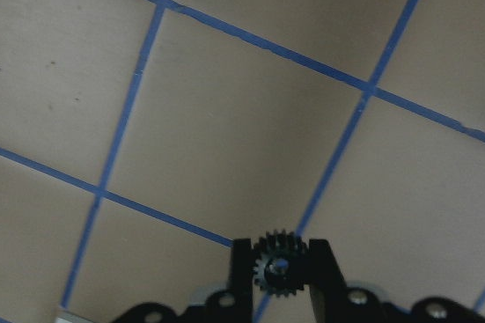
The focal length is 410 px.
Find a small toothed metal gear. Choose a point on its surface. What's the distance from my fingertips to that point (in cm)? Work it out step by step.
Where the fingertips would meet: pixel (280, 265), depth ≈ 16.0 cm
Small toothed metal gear: pixel (280, 252), depth ≈ 14.5 cm
Ahead = object depth - fingertip depth = 14.5 - 16.0 = -1.5 cm
Right of the fingertips ≈ -0.1 cm
Down from the fingertips ≈ -1.0 cm
Distance = sqrt(ahead^2 + right^2 + down^2) = sqrt((-1.5)^2 + (-0.1)^2 + (-1.0)^2) = 1.8 cm
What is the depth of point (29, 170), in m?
0.497
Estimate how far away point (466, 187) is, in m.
0.466
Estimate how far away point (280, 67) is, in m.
0.444
